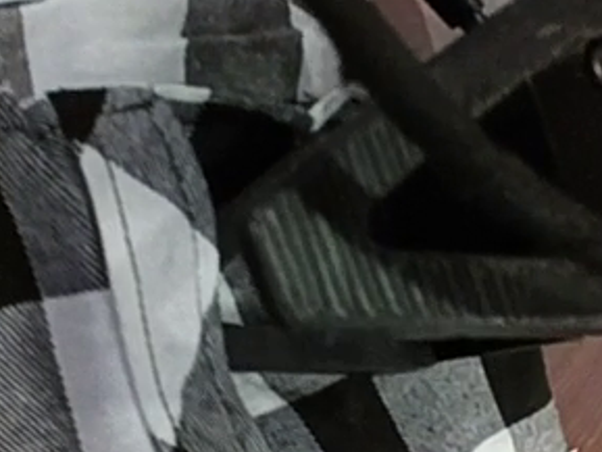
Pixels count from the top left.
Q: Does the surface at x=73, y=55 appear deeper in the image than the surface at x=494, y=19? Reply YES or NO.
A: YES
Q: Does the surface at x=176, y=425 appear deeper in the image than the surface at x=553, y=273? Reply YES or NO.
A: YES
Q: Please estimate how far the surface at x=198, y=246 lies from the surface at x=553, y=273. In mm, please.
A: 70 mm
Q: What distance separates the surface at x=234, y=282 from the camera (mm)?
A: 141 mm
Q: Is the surface at x=51, y=3 less than 90 mm from the camera? Reply YES or NO.
A: NO
Q: What's the z-distance of the surface at x=198, y=246 from the camera (mm)?
A: 137 mm
Q: Please determine how far apart the surface at x=176, y=425 and the surface at x=73, y=55 are. In mm, please.
A: 80 mm
